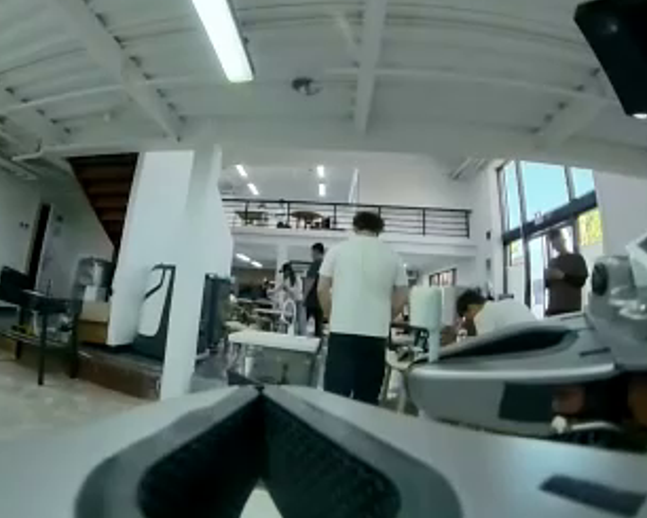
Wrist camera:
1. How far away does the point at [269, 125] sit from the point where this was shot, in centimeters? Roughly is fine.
259
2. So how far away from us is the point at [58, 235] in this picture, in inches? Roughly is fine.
133
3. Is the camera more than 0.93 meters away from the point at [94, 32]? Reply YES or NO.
YES.
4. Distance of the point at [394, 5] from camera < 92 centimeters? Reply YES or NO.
NO.
